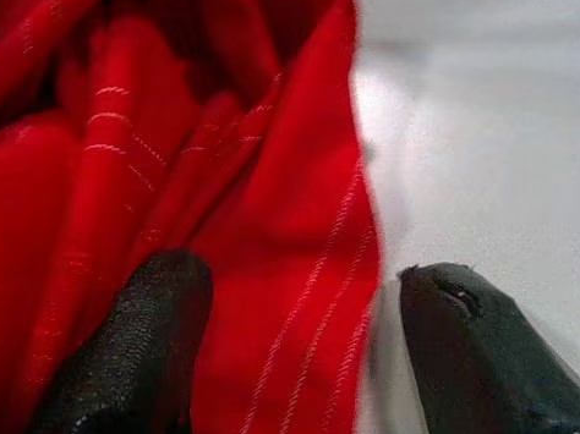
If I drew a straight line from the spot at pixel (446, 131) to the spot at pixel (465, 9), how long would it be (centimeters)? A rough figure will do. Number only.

5

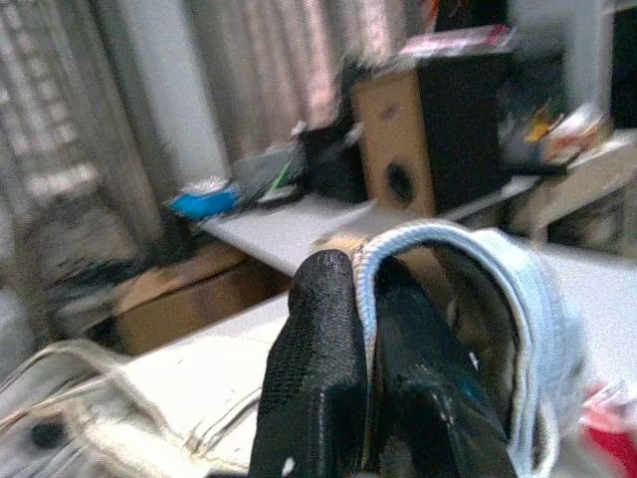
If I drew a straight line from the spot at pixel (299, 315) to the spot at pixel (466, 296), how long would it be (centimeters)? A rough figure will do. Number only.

4

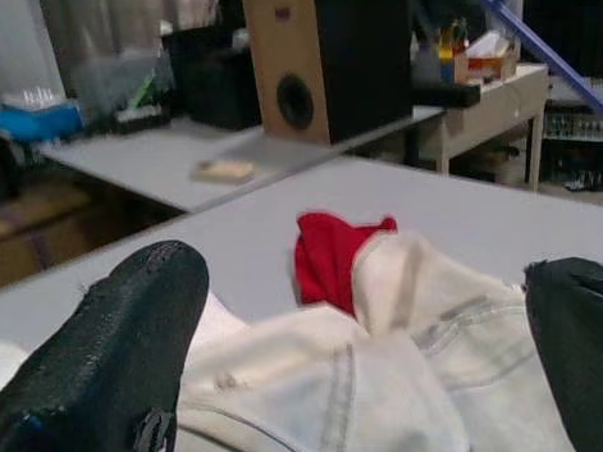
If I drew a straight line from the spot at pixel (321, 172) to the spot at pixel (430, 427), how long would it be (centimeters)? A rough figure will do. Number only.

68

